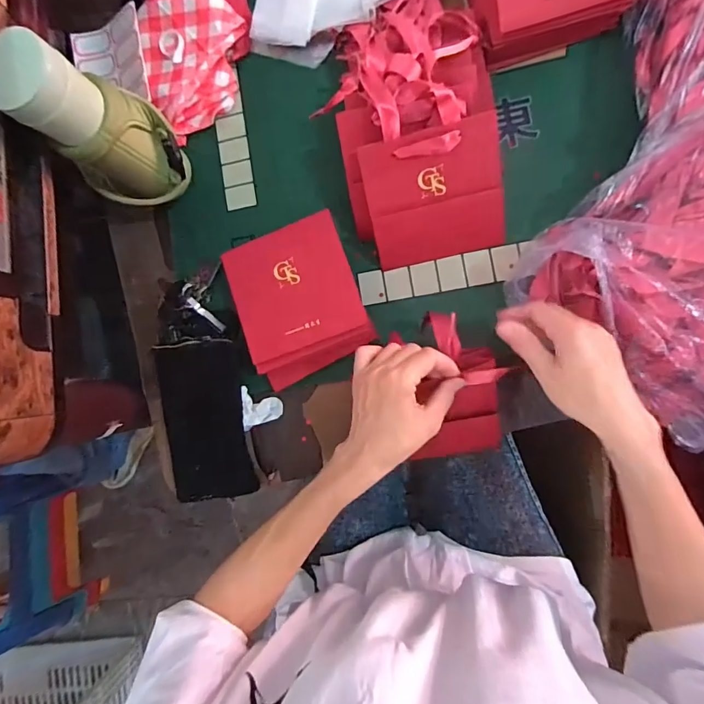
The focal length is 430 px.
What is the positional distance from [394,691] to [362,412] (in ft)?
0.641

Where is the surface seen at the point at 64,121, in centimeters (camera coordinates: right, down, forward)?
(-26.0, -20.8, 37.5)

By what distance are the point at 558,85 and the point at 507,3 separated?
11.4 centimetres

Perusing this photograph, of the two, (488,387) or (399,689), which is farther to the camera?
(488,387)

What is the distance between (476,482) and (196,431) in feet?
1.110

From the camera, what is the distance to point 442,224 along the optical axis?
48.1cm

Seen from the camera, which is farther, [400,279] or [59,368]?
[59,368]

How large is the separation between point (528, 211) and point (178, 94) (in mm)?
445

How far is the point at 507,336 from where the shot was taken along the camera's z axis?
15.48 inches

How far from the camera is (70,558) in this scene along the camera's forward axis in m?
0.946

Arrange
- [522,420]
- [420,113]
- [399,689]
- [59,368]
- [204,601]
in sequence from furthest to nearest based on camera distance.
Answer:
[59,368]
[522,420]
[420,113]
[204,601]
[399,689]

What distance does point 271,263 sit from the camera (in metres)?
0.496

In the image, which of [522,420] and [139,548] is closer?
[522,420]

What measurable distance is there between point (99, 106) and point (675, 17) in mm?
549

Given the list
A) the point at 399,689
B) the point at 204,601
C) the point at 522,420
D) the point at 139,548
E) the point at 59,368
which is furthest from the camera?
the point at 139,548

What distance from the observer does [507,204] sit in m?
0.505

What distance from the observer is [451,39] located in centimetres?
46.8

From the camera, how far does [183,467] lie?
525 millimetres

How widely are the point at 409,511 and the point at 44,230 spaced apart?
0.549 m

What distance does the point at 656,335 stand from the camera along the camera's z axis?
1.256 ft

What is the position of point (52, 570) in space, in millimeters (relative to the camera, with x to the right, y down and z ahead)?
(-644, 469, 909)

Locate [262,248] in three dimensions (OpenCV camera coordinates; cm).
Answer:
(-10.5, -12.0, 49.6)

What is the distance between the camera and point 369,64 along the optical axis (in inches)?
17.44
